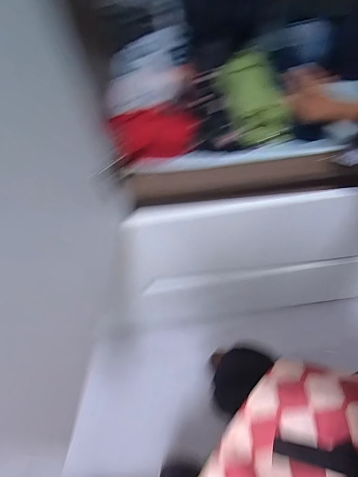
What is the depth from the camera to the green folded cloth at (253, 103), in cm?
60.9
